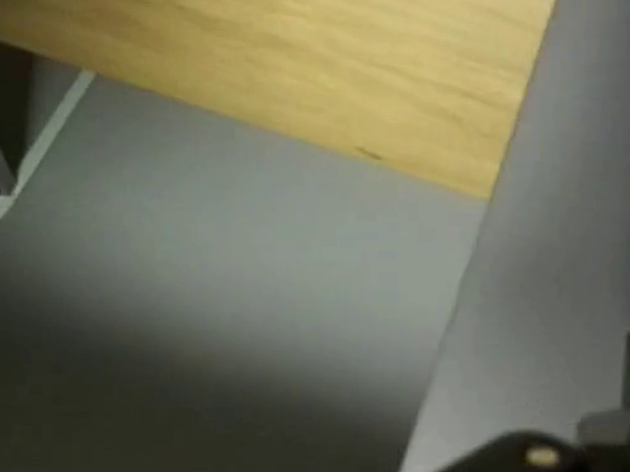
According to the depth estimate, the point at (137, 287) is 1.217 m from the camera.
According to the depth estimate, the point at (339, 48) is 0.876 m from the camera.
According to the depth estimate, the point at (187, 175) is 1.296 m from the camera.
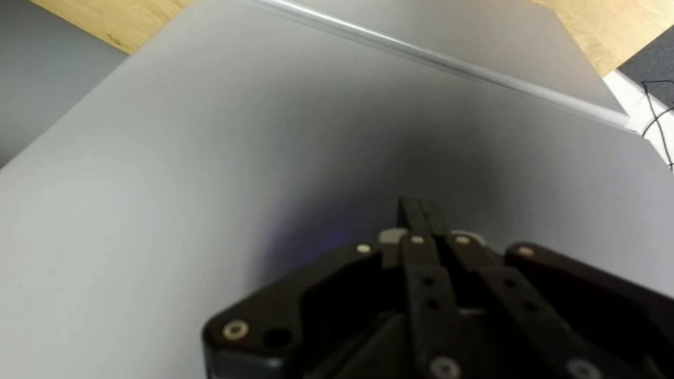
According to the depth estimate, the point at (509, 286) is 0.096 m from the camera.
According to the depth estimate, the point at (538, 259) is 0.113 m from the camera.
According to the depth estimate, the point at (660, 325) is 0.087 m from the camera.
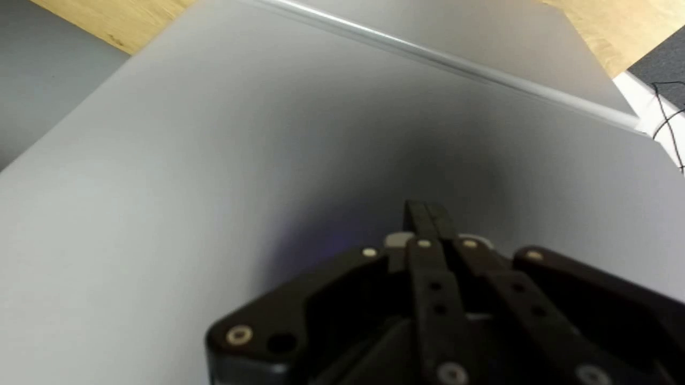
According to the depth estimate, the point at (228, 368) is 0.080 m from the camera.
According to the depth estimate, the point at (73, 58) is 0.792 m from the camera.
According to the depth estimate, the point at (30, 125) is 0.902 m from the camera.
